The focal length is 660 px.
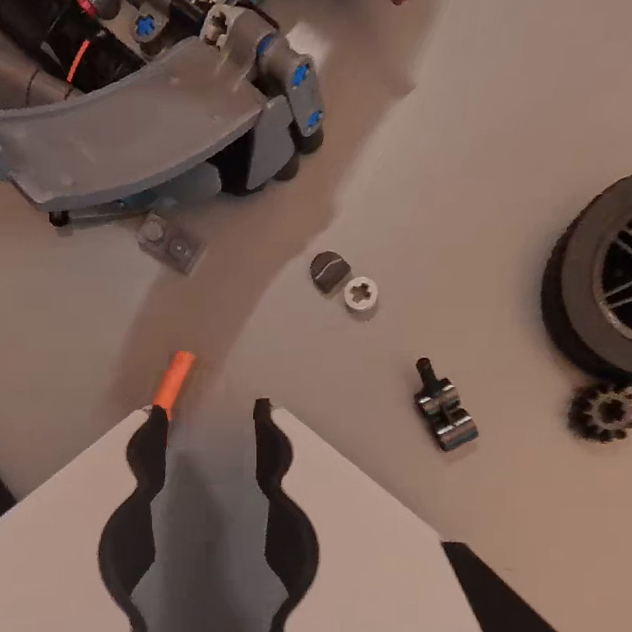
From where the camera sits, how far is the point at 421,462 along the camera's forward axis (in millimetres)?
157

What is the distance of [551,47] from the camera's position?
17.4 centimetres

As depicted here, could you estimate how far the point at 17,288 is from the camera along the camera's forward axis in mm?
172

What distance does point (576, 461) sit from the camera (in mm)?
155
